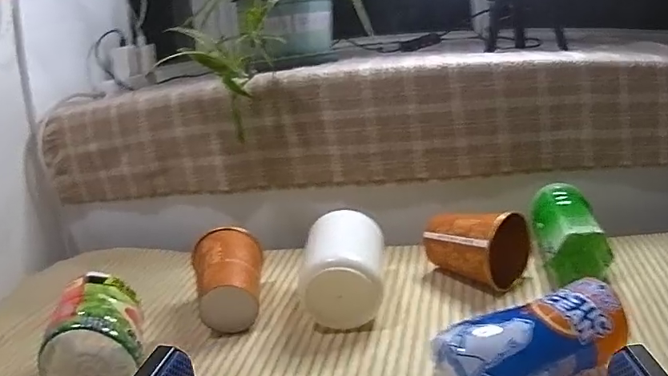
Reading the scene right to left like a line of text, which comes first, the white cup near (340, 279) or the orange cup near (478, 246)?
the orange cup
Is the green bottle near (576, 249) neither right of the centre nor in the exact middle of the photo?
no
Which of the image's two halves, right or left, should you print if you want the orange cup near (478, 246) in the print?
right
After rotating the image 360 degrees, does the white cup near (340, 279) appear to the left of the green bottle near (576, 249)?
yes
